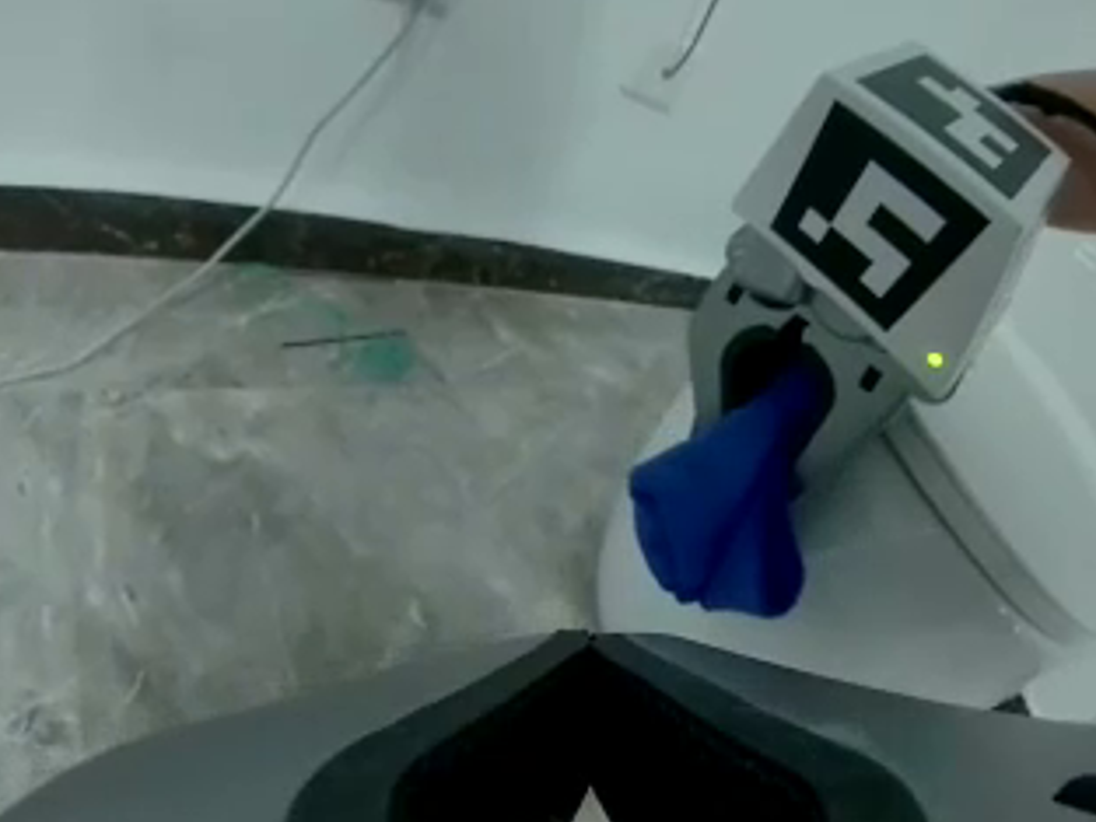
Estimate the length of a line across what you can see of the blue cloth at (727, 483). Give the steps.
Physical size ≈ 7.4 cm
Opposite edges: (635, 473), (792, 490)
Size in pixels = √((792 − 635)² + (490 − 473)²) = 158 px
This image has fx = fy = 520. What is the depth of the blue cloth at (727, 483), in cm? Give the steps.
Distance from the camera = focal length × physical size / size in pixels = 520 × 7.4 / 158 = 24.4 cm
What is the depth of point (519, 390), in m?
0.720
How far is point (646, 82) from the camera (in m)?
0.648
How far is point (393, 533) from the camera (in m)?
0.507
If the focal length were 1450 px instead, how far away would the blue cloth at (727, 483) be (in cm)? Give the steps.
Distance from the camera = focal length × physical size / size in pixels = 1450 × 7.4 / 158 = 67.9 cm
